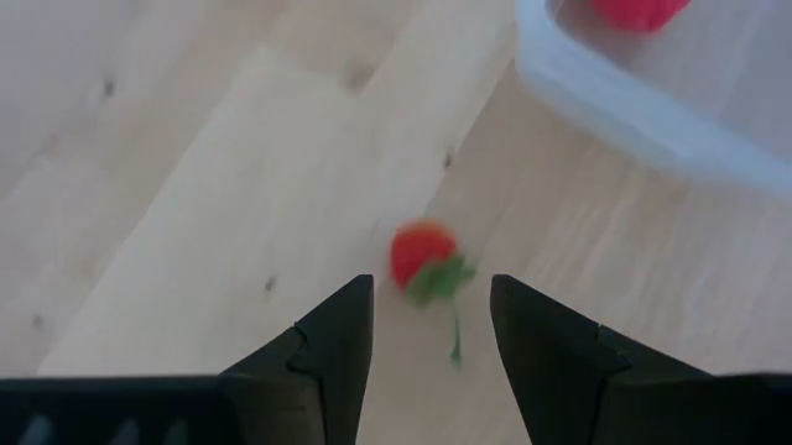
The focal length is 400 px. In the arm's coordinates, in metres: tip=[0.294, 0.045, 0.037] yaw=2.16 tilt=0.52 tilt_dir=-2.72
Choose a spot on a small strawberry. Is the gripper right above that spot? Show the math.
Small strawberry: at (423, 257)
Where the gripper would land: (417, 294)
Gap right in the picture ~ 0.001 m
Gap up in the picture ~ 0.012 m
Picture right, in the arm's axes = (cos(yaw), sin(yaw)) = (cos(2.16), sin(2.16)) = (-0.556, 0.831)
Picture up, in the arm's axes = (-sin(yaw), cos(yaw)) = (-0.831, -0.556)
Move = gap right * picture right + gap up * picture up = 0.001 * (-0.556, 0.831) + 0.012 * (-0.831, -0.556) = (-0.011, -0.006) m
Target = tip + move = (0.294, 0.045) + (-0.011, -0.006) = (0.283, 0.039) m
Length of the move = sqrt((-0.011)**2 + (-0.006)**2) = 0.013 m
Lined up (within 0.02 m)? 0.013 < 0.02, so yes
